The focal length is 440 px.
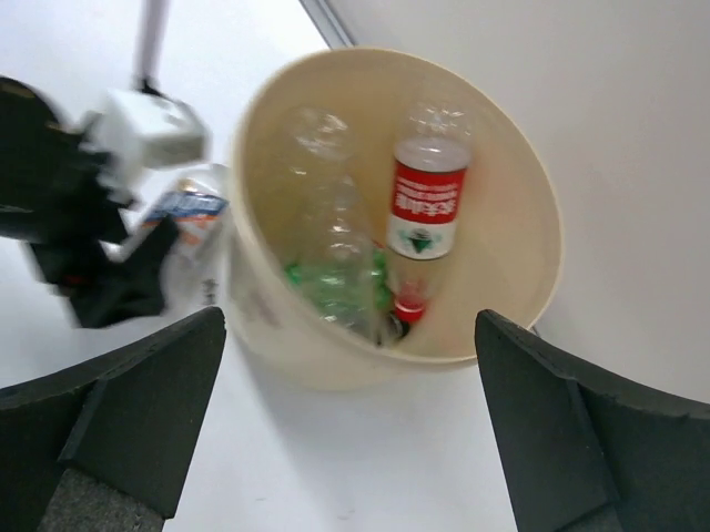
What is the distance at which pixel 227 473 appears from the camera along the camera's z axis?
396 mm

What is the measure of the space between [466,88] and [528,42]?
6.84 inches

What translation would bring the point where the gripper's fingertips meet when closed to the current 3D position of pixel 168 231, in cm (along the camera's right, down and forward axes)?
(-13.2, -4.1, 15.5)

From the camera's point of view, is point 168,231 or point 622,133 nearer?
point 168,231

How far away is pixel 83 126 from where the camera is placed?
30.0 centimetres

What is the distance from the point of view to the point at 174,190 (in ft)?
1.359

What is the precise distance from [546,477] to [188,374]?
93mm

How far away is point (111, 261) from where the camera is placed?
12.33 inches

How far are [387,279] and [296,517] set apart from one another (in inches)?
9.37

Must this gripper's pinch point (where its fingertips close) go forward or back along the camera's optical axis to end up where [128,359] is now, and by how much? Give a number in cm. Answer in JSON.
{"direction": "back", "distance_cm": 5.3}

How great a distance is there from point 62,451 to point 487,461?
494 mm

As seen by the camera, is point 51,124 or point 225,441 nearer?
point 51,124

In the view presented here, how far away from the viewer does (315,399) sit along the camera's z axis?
1.467 feet

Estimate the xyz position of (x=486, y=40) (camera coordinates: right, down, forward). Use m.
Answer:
(0.137, -0.251, 0.487)

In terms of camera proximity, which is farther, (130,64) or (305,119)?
(130,64)

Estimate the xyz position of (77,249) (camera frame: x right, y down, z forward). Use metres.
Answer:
(-0.201, -0.009, 0.302)

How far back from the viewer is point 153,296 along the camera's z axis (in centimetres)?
34.5

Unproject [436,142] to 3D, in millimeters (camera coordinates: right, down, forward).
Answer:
(57, -96, 346)

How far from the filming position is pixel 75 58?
498 millimetres

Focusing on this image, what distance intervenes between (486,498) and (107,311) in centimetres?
41.9

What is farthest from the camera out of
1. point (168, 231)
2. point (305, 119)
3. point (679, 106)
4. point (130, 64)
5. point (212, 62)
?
point (212, 62)

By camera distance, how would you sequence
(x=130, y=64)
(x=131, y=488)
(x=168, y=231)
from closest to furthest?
(x=131, y=488)
(x=168, y=231)
(x=130, y=64)

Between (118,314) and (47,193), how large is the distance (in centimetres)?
15.2

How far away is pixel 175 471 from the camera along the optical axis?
0.369ft

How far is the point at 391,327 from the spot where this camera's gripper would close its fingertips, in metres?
0.311

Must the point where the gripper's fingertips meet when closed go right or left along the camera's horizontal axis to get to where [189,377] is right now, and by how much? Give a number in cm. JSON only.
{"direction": "left", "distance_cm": 4.3}

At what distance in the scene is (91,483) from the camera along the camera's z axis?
0.079 metres
